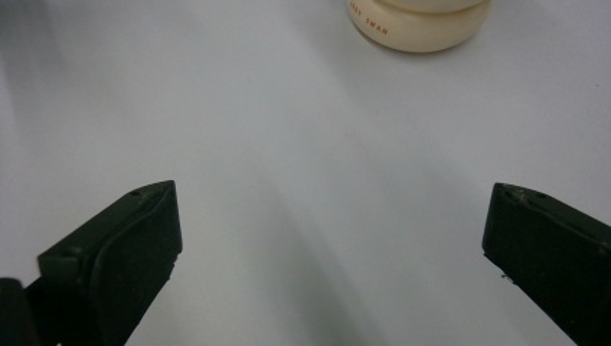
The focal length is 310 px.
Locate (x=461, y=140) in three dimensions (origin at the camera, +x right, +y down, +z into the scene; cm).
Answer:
(9.8, -2.0, 19.4)

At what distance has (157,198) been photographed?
6.8cm

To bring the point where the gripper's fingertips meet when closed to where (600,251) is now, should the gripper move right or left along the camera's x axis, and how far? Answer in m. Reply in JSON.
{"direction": "right", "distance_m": 0.051}

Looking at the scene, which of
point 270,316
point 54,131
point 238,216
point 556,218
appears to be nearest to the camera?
point 556,218

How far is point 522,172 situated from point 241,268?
17.1cm

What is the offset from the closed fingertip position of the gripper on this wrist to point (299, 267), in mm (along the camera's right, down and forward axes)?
(-12, 44, 54)

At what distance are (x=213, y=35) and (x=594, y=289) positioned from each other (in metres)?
0.256

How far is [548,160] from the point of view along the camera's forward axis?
186mm

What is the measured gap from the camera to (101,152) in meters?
0.201

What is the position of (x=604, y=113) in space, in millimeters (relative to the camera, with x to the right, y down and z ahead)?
(191, -38, 198)

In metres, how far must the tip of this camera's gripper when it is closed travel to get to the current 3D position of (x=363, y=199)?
0.073

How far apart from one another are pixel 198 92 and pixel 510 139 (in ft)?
0.678

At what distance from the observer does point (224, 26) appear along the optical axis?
0.245 meters

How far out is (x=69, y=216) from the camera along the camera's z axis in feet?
0.600

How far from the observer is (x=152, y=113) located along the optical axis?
21.2cm

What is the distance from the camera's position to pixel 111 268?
5.6cm

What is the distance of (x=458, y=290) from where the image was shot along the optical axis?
0.158 meters

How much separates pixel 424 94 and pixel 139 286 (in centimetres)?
20.0

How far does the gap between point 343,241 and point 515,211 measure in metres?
0.099

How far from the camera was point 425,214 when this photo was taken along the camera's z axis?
17.5cm

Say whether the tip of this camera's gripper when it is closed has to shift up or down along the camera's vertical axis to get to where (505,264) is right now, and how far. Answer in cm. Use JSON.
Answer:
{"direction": "down", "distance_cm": 1.9}

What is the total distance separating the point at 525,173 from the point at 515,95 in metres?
0.058

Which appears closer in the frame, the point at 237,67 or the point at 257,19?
the point at 237,67

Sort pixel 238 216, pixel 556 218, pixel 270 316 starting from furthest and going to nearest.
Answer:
1. pixel 238 216
2. pixel 270 316
3. pixel 556 218

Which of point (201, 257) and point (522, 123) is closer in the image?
point (201, 257)

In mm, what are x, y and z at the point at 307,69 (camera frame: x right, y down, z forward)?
(2, -73, 223)

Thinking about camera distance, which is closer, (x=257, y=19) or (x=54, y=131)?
(x=54, y=131)
